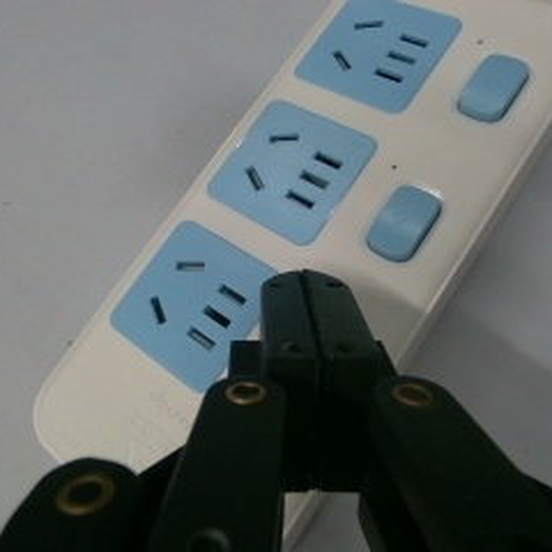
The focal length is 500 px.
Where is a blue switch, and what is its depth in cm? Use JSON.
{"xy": [410, 210], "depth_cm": 11.5}
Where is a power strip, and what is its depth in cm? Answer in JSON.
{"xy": [359, 178], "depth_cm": 12.3}
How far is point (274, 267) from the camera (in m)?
0.12
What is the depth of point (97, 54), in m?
0.21
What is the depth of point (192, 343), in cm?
11.9
